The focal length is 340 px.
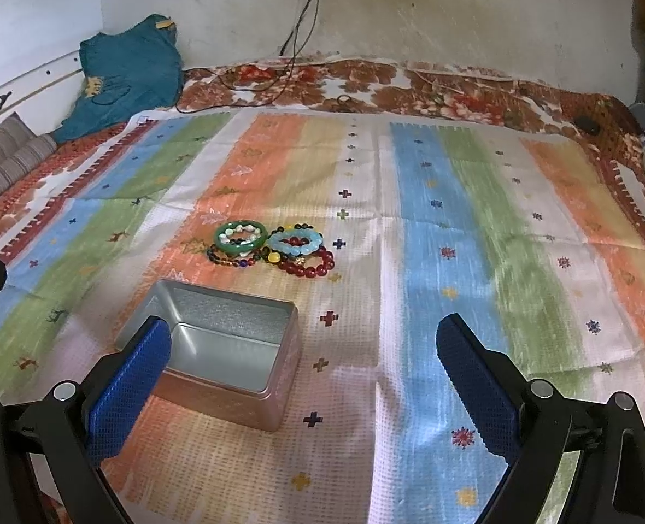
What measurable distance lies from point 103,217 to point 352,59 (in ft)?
2.84

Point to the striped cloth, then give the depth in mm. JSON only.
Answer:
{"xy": [446, 254], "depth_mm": 409}

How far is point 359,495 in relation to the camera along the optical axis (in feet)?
0.67

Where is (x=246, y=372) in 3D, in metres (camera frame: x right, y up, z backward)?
(-0.069, -0.104, -0.296)

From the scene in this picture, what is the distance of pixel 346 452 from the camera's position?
23.1 cm

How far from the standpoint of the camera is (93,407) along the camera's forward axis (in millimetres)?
62

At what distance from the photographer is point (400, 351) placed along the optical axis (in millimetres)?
312

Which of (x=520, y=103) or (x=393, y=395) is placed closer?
(x=393, y=395)

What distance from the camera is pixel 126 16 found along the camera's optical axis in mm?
892

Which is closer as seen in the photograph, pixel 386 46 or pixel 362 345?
pixel 362 345

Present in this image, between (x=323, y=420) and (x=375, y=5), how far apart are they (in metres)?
1.07

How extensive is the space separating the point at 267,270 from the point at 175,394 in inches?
7.65

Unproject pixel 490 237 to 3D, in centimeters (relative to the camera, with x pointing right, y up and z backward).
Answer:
(23.6, 2.9, -43.1)

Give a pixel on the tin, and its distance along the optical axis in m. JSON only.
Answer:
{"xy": [222, 352], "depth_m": 0.309}

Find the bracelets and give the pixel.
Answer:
[272, 247]

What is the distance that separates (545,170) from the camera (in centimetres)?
58.5

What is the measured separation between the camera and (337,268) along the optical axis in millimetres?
398

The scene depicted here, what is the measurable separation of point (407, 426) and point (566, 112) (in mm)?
1020

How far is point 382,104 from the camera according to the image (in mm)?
807

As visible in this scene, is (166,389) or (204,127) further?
(204,127)
